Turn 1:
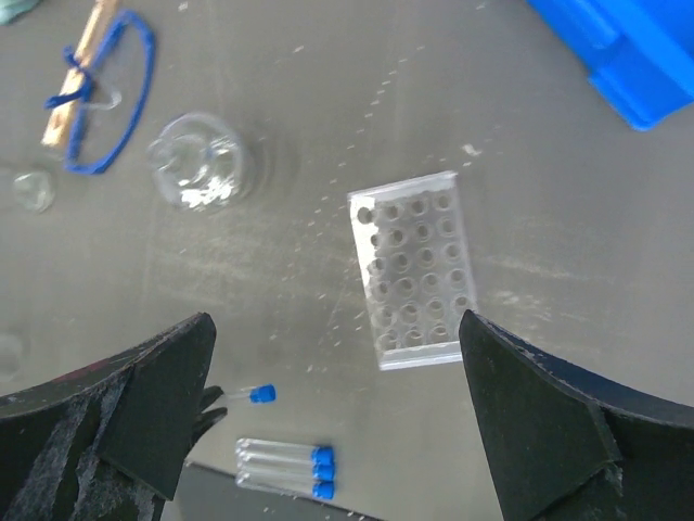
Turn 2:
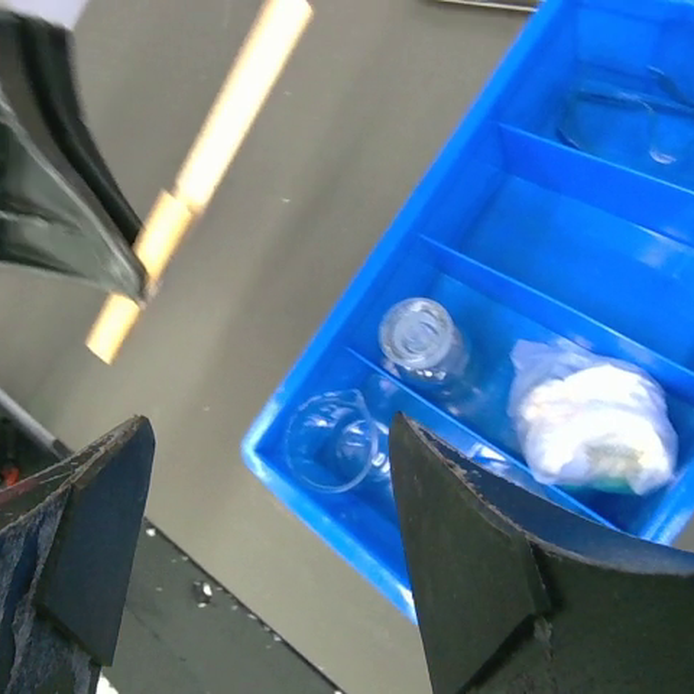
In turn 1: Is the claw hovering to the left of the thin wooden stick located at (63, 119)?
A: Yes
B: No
B: No

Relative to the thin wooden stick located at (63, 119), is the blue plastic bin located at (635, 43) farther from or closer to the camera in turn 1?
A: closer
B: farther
A: closer

